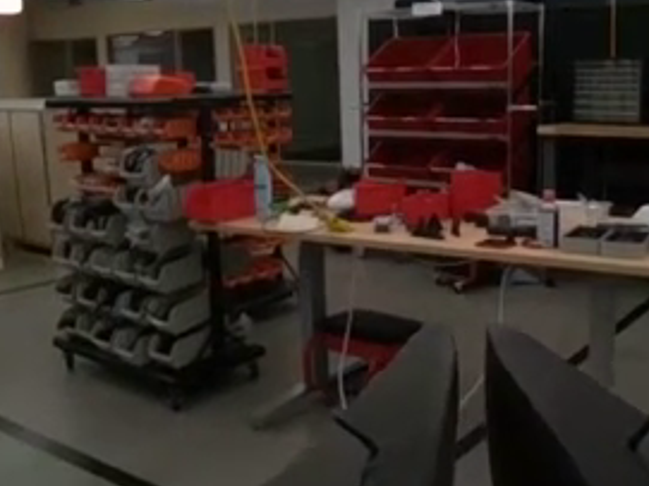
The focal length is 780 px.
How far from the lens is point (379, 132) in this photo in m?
5.533

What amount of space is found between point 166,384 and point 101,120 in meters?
1.224

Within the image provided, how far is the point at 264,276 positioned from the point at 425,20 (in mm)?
2622

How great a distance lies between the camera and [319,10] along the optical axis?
20.394ft

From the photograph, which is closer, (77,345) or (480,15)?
(77,345)

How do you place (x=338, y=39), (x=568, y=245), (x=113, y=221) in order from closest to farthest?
(x=568, y=245), (x=113, y=221), (x=338, y=39)

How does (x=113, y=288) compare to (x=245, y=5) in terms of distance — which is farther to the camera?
(x=245, y=5)

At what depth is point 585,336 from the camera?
3.812m

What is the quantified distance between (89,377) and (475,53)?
3.179 metres

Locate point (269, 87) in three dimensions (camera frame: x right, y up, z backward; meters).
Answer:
(-0.243, 0.717, -3.609)

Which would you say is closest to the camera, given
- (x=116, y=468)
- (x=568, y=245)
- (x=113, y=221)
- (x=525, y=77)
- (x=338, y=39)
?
(x=568, y=245)

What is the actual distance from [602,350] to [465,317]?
1.626 m

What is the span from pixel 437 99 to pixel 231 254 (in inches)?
92.38

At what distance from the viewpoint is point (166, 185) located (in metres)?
3.256

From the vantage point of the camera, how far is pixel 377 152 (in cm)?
557.8

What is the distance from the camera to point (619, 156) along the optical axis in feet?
15.694

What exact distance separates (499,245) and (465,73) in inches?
114.89

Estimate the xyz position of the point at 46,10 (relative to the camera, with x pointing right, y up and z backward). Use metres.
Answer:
(-2.288, 1.937, -6.702)

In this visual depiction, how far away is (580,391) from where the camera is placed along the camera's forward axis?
8.0 centimetres

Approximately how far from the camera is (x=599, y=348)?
2561 millimetres

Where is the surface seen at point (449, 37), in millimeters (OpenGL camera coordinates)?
(871, 1432, -5308)

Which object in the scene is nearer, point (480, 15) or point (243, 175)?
point (243, 175)

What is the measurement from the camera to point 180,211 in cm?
326.2
